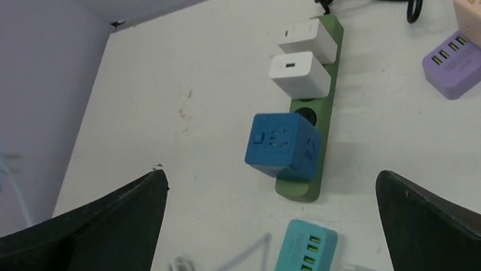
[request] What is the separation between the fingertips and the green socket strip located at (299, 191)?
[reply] 10.8in
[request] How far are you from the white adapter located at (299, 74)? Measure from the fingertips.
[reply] 10.6in
